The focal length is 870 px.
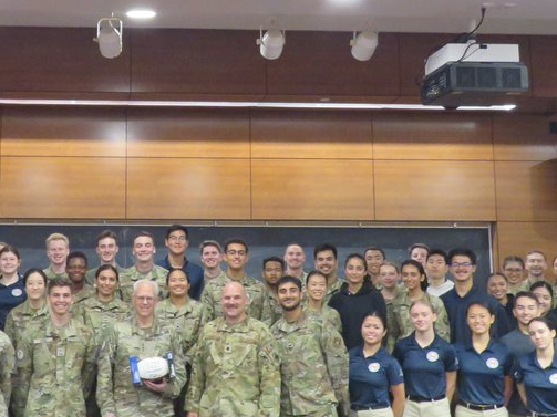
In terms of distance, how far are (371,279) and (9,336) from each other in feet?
9.59

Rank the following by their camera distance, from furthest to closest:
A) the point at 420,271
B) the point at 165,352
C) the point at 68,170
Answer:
the point at 68,170 > the point at 420,271 > the point at 165,352

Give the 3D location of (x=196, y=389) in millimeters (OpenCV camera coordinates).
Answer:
(-518, 1122, 5444)

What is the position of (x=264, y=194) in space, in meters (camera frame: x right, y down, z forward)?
(-0.15, -0.14, 8.45)

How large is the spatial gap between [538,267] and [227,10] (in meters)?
3.39

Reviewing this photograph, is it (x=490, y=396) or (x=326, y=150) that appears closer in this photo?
(x=490, y=396)

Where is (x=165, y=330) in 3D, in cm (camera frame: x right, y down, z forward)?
(-71, 75, 540)

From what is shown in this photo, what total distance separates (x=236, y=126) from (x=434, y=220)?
6.97ft

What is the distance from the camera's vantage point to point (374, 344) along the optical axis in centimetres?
570

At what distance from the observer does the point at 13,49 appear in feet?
24.6

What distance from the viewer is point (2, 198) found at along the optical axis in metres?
7.94

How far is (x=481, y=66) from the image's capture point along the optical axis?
6.73 m

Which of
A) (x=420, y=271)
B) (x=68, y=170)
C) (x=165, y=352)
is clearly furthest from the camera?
(x=68, y=170)

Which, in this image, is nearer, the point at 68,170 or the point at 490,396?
the point at 490,396

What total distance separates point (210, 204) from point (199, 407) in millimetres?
3178

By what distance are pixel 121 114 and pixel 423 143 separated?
118 inches

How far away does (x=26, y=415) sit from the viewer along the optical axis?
5292mm

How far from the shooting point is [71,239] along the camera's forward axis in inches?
323

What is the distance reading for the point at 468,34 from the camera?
7.63 metres

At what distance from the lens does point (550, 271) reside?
8942 mm

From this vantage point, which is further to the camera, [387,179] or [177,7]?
[387,179]

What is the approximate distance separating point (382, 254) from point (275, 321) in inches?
80.8

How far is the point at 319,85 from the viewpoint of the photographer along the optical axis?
809 cm
